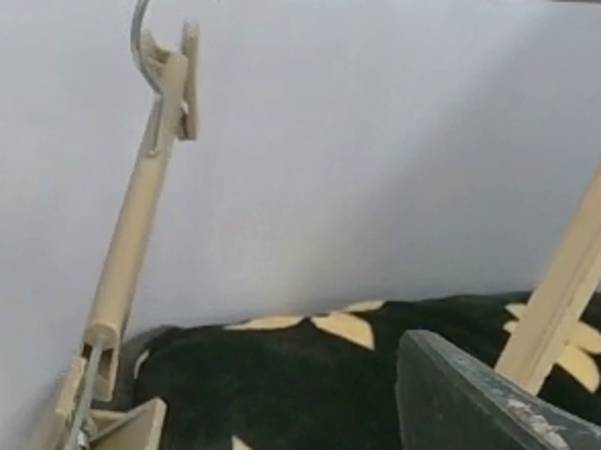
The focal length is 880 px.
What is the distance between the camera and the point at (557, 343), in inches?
18.4 in.
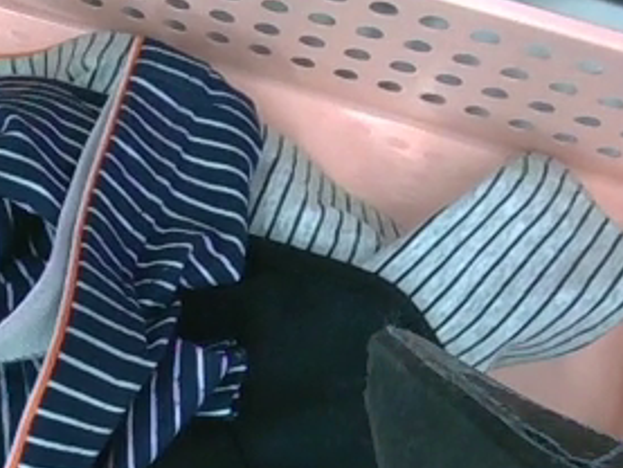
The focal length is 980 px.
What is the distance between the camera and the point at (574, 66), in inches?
11.6 in.
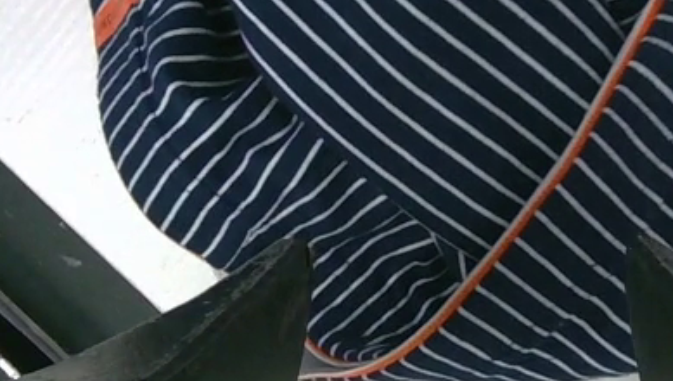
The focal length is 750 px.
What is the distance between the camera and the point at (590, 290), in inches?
6.3 in.
